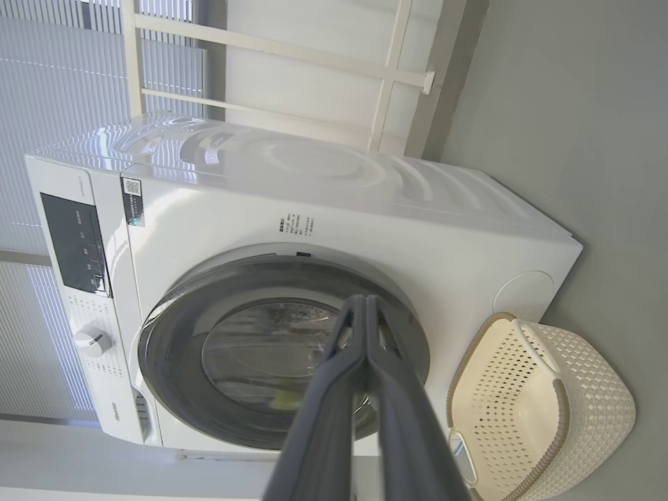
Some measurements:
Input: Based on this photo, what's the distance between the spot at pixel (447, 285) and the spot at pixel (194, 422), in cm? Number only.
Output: 49.2
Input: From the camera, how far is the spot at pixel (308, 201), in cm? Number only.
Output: 45.1
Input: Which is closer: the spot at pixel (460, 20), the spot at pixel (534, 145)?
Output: spot at pixel (534, 145)
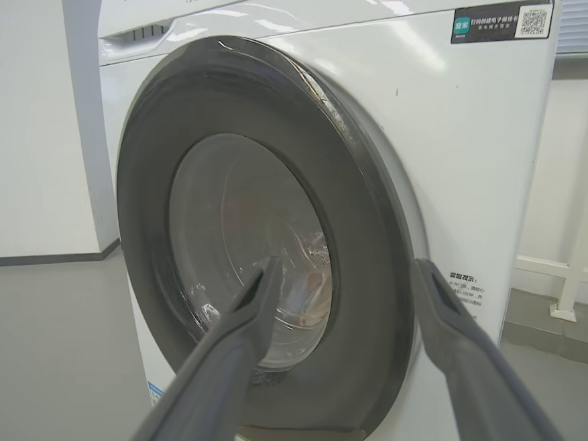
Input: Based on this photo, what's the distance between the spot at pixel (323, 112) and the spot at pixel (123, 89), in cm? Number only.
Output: 34.2
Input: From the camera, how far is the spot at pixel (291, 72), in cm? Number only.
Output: 25.9
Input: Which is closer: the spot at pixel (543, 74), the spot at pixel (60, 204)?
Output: spot at pixel (543, 74)
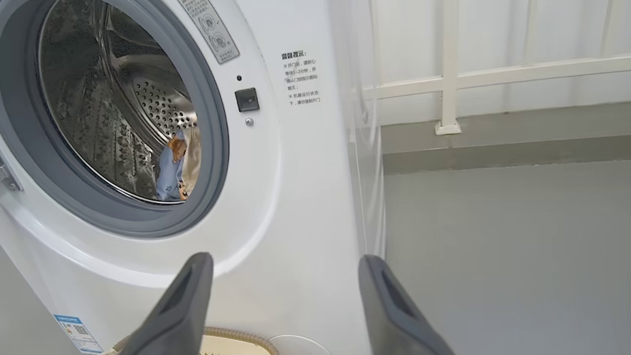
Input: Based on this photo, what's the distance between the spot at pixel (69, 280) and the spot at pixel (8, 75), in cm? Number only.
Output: 31.3
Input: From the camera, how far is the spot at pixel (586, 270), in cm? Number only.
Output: 70.4
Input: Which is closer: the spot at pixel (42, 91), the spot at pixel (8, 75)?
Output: spot at pixel (8, 75)
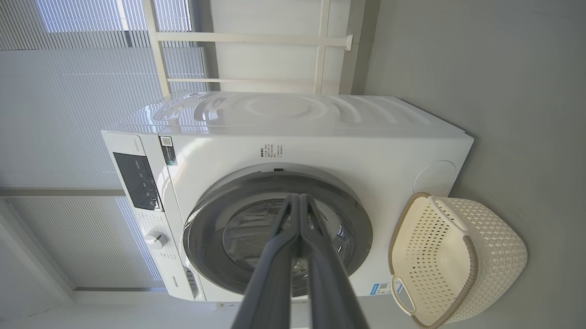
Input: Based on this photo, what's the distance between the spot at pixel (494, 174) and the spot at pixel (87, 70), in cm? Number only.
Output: 165.2
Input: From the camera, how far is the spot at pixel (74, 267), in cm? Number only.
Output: 168.9
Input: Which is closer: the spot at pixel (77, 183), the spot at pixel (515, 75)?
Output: spot at pixel (515, 75)
